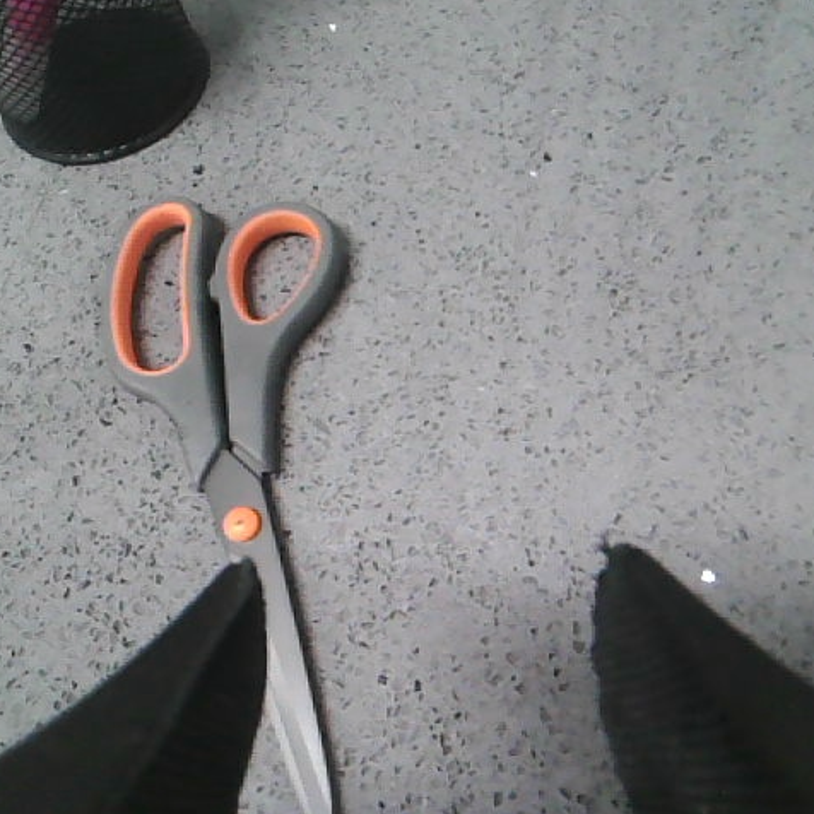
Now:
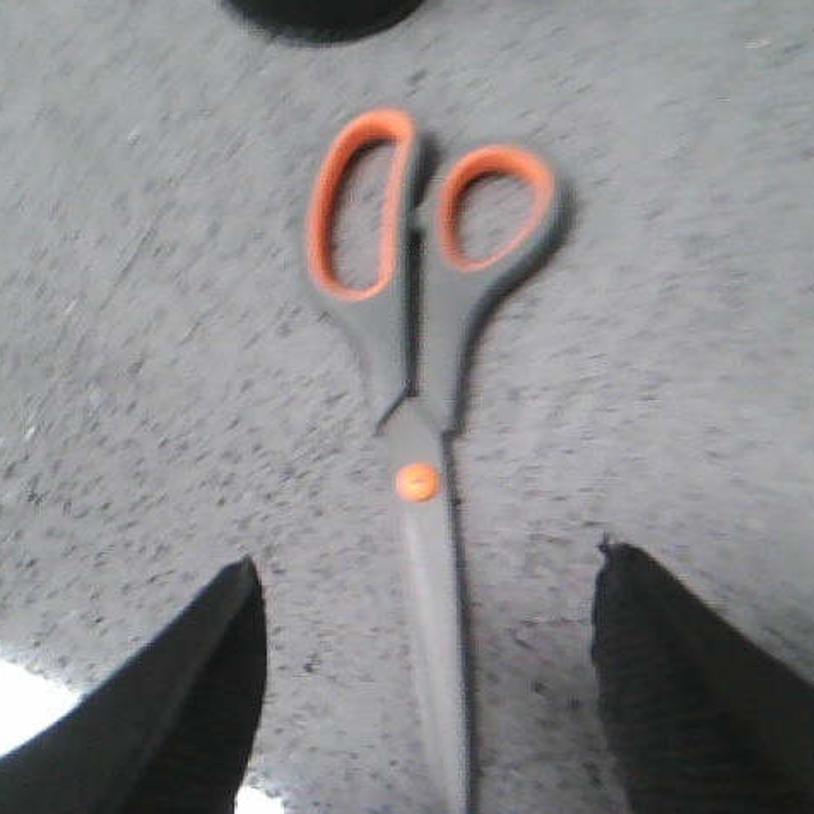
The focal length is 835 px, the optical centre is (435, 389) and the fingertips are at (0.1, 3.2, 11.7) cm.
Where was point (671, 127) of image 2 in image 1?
[426, 163]
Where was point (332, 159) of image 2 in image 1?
[127, 256]
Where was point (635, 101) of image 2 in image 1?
[392, 149]
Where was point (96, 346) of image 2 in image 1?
out of view
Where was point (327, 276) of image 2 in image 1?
[137, 361]
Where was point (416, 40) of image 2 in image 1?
[193, 139]
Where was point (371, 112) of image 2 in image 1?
[154, 206]
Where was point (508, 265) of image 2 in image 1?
[296, 310]
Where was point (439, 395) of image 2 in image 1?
[252, 441]
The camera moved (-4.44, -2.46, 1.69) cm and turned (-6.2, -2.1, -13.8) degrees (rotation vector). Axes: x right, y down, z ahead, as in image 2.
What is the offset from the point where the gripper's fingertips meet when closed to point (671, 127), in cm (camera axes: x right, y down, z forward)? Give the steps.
Match in image 1: (426, 163)
Lens distortion: small
Corrected for the turn = (426, 163) rotated by (6.2, 2.1, 13.8) degrees = (524, 72)
Shift in x = 524 - 671 = -147 px
Pixels from centre = 524 - 435 = 89 px
Depth = (focal length · move right - pixels from centre · move ahead) / shift = (835 · (-4.44) - 89 · 1.69) / (-147) = (-3707.4 - 150.41) / (-147) = -3857.81 / (-147) = 26.2 cm
Right of the camera = (x - centre x) · depth / focal length = (671 - 435) · 26.2 / 835 = 7.4 cm
Down from the camera = (y - centre y) · depth / focal length = (127 - 389) · 26.2 / 835 = -8.2 cm
Offset = (right, down, depth) - fingertips = (7.4, -8.2, 26.2) - (0.1, 3.2, 11.7) = (7.3, -11.4, 14.5) cm
Between the fingers? no
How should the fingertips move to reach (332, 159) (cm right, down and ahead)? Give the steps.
Match in image 1: (127, 256)
Lens distortion: small
Corrected for the turn = (127, 256) rotated by (6.2, 2.1, 13.8) degrees = (205, 96)
Shift in x = 205 - 332 = -127 px
Pixels from centre = 205 - 435 = -230 px
Depth = (focal length · move right - pixels from centre · move ahead) / shift = (835 · (-4.44) - (-230) · 1.69) / (-127) = (-3707.4 - (-388.7)) / (-127) = -3318.7 / (-127) = 26.1 cm
Right of the camera = (x - centre x) · depth / focal length = (332 - 435) · 26.1 / 835 = -3.2 cm
Down from the camera = (y - centre y) · depth / focal length = (159 - 389) · 26.1 / 835 = -7.2 cm
Offset = (right, down, depth) - fingertips = (-3.2, -7.2, 26.1) - (0.1, 3.2, 11.7) = (-3.3, -10.4, 14.4) cm
Between the fingers? no
